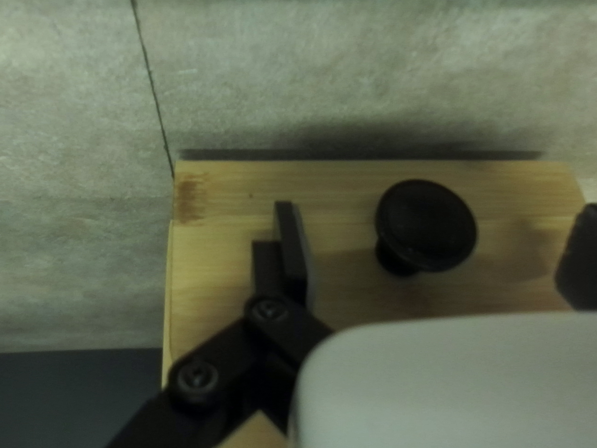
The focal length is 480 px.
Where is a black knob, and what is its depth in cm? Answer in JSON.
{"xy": [423, 219], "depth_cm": 15.8}
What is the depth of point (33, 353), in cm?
49.8
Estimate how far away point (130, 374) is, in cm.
48.9
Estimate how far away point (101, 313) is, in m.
0.374
